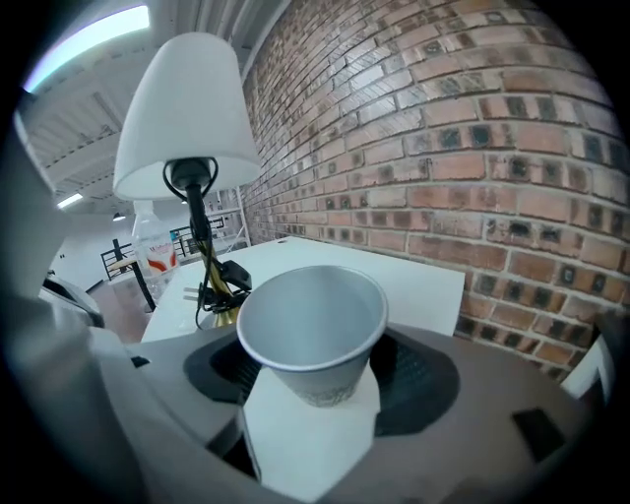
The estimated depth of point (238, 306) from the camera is 0.168 m.
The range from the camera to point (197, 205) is 0.129 m.
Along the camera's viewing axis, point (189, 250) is 3.697 m out.
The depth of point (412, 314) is 0.188 m.
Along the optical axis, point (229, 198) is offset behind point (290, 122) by 1.844 m.
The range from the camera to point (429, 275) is 0.275 m.
